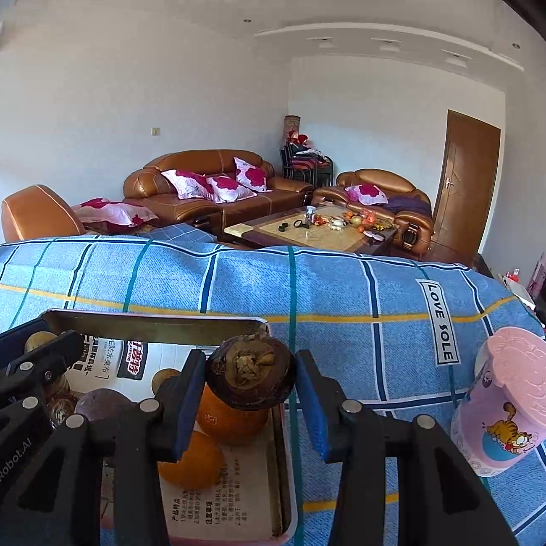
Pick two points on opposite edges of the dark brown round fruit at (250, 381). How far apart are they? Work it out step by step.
Actual span: about 3.4 cm
Edges: (250, 335), (250, 410)
Apparent span = 410 - 335 = 75 px
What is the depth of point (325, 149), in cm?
360.8
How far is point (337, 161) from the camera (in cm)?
358.5
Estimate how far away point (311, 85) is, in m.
3.21
